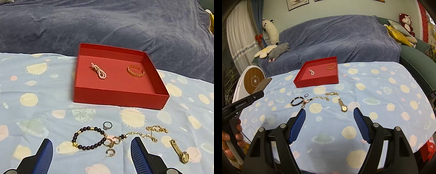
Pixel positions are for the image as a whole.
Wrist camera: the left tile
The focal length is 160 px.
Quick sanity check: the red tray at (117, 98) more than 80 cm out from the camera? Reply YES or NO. NO
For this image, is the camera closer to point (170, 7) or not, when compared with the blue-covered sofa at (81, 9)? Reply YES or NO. NO
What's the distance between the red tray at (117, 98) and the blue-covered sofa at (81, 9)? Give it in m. About 0.914 m.
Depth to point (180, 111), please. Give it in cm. Approximately 43.8 cm.
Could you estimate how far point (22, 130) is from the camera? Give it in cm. Depth: 28.4 cm.
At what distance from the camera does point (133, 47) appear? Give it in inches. Estimated at 38.1 in.
